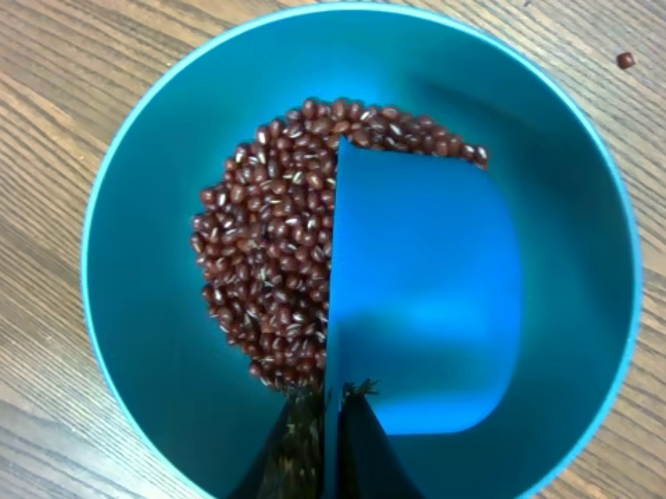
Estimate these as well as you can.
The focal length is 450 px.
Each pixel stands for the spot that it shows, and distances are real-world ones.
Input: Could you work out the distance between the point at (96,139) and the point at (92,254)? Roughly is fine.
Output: 0.13 m
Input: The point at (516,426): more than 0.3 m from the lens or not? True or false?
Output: false
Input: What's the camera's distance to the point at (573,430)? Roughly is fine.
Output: 0.13 m
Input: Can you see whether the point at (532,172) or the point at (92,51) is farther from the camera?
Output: the point at (92,51)
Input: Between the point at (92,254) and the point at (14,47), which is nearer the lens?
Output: the point at (92,254)
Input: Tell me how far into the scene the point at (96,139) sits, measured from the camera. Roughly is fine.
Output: 0.24 m
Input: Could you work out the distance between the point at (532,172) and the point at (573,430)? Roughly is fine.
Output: 0.08 m
